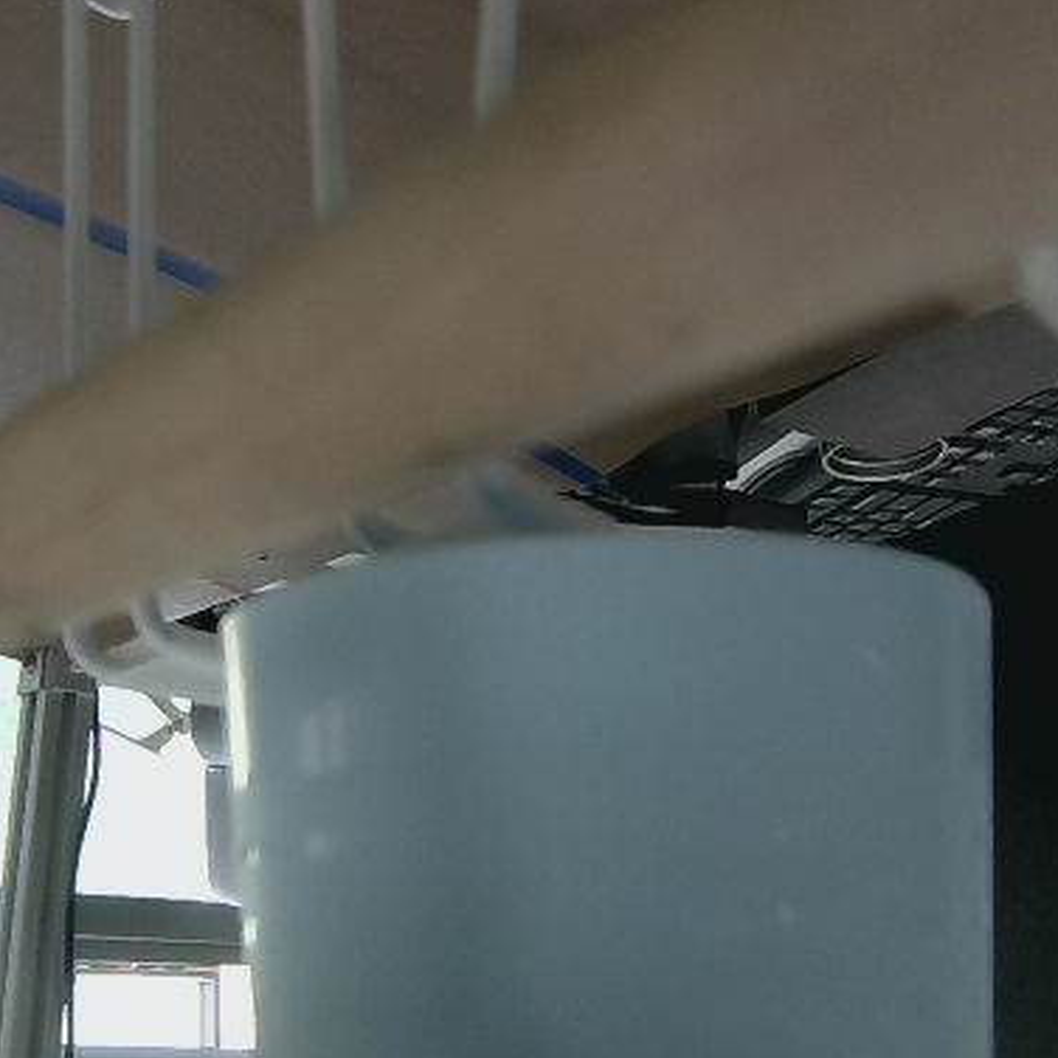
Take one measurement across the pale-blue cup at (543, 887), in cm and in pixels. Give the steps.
True size ≈ 7.0 cm
Edge pixels: (249, 887), (991, 887)
Apparent size = 991 − 249 = 742 px
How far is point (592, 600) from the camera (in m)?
0.103
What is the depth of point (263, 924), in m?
0.122
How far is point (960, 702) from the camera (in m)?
0.120
